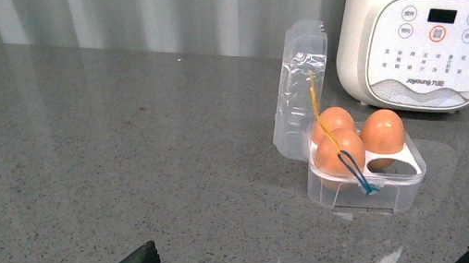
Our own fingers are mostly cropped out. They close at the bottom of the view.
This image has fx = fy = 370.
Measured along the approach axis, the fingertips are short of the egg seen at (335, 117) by 24.1 cm.
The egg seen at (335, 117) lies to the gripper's right.
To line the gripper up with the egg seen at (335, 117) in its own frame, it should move 4.5 cm to the right and 5.0 cm down.
